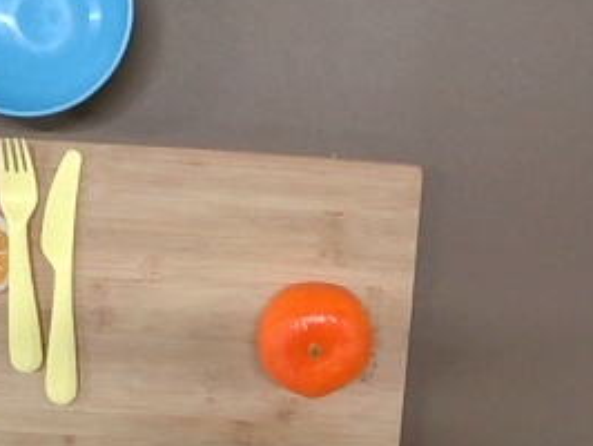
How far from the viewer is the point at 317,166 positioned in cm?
58.0

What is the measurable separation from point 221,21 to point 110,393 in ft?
0.866

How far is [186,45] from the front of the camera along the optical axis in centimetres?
58.2

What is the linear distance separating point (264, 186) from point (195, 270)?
0.074 meters

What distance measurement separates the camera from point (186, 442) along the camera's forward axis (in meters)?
0.596

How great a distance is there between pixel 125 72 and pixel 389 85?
0.579 feet

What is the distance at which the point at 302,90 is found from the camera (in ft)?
1.923

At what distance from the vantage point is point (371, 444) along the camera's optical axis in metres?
0.598

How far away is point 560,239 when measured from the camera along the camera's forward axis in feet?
1.961

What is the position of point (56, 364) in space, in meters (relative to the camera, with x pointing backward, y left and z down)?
(-0.585, 0.163, 0.097)

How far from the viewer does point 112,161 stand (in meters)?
0.577

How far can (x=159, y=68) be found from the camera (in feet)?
1.914

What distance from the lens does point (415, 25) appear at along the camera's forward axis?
583mm

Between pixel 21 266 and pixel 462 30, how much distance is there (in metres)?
0.335

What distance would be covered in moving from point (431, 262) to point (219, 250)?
14.6 cm

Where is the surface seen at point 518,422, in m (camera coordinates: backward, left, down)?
(-0.609, -0.158, 0.142)

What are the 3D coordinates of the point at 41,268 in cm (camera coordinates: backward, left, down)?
(-58.0, 17.2, 3.1)

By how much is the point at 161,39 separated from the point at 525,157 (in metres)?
0.258
